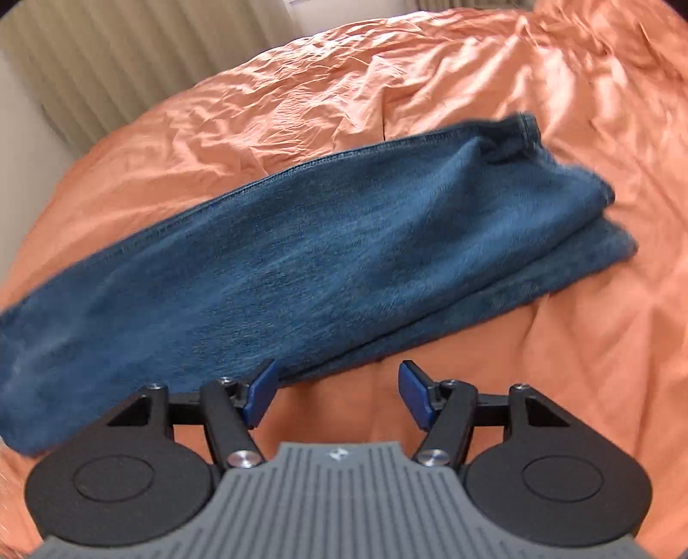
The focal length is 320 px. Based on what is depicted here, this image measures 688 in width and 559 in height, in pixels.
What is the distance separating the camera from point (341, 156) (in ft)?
0.86

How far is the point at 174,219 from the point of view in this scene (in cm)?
30.5

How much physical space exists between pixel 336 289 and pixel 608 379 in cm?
17.1

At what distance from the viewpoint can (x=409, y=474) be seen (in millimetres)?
51

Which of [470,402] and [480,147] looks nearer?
[470,402]

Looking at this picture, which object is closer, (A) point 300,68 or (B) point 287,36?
(A) point 300,68

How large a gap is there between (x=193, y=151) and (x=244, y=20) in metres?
1.14

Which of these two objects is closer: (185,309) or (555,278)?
(555,278)

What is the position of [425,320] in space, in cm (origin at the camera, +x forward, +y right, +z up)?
(17.5, 4.7, -1.8)

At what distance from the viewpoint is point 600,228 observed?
16.9 centimetres

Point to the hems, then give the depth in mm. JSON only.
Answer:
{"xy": [529, 129], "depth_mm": 225}

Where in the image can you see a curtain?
(107, 64)

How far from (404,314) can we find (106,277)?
343mm

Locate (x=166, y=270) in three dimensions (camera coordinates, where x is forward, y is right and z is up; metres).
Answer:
(0.275, -0.169, 0.017)

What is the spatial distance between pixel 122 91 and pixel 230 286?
1646 mm

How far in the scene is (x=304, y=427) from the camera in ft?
0.54

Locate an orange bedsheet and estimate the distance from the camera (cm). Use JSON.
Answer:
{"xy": [430, 77], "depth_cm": 36.6}

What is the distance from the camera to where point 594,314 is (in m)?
0.14

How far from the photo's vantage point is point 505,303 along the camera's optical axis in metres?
0.17

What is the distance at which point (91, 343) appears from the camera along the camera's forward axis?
249 millimetres
